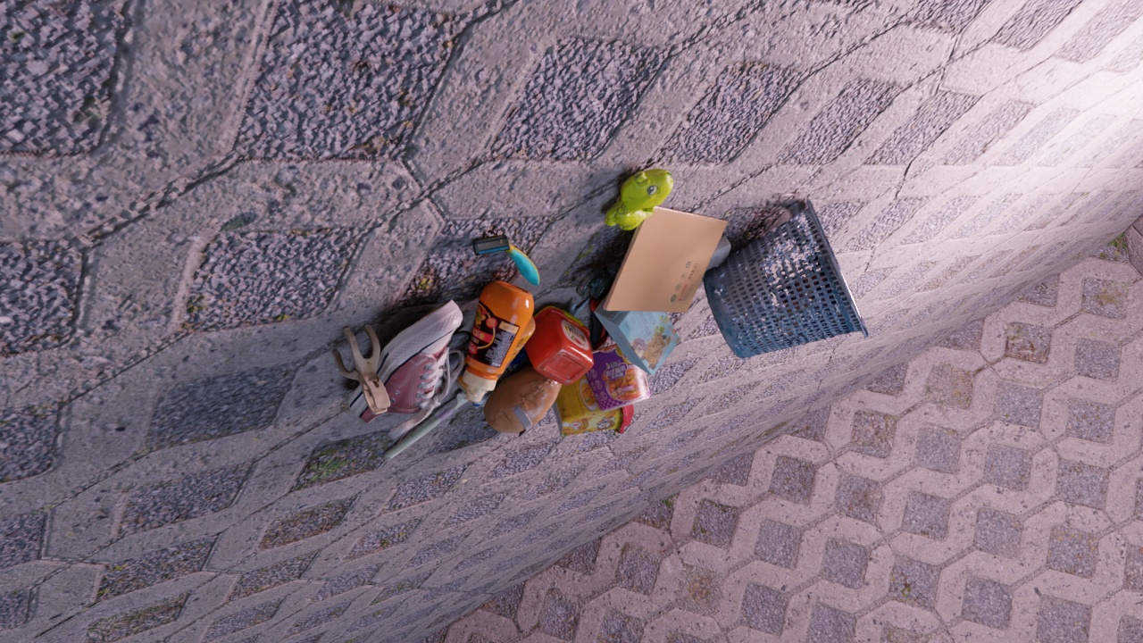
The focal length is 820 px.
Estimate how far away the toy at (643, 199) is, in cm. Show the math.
Edges: (665, 169), (608, 226)
Actual size across the line of sight ≈ 9.3 cm
Size in the image = √((665 - 608)² + (226 - 169)²) = 81 px
Distance = focal length · actual size / size in the image = 820 · 9.3 / 81 = 94.1 cm
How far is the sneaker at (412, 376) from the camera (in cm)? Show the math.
Edges: (354, 412), (461, 312)
Actual size across the line of sight ≈ 17.4 cm
Size in the image = √((461 - 354)² + (412 - 312)²) = 146 px
Distance = focal length · actual size / size in the image = 820 · 17.4 / 146 = 97.7 cm
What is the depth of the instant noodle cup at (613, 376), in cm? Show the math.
Edges: (603, 346), (630, 404)
Actual size across the line of sight ≈ 10.3 cm
Size in the image = √((630 - 603)² + (404 - 346)²) = 64 px
Distance = focal length · actual size / size in the image = 820 · 10.3 / 64 = 132.0 cm
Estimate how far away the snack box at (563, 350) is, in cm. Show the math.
Edges: (558, 307), (559, 383)
Actual size across the line of sight ≈ 10.4 cm
Size in the image = √((559 - 558)² + (383 - 307)²) = 76 px
Distance = focal length · actual size / size in the image = 820 · 10.4 / 76 = 112.2 cm
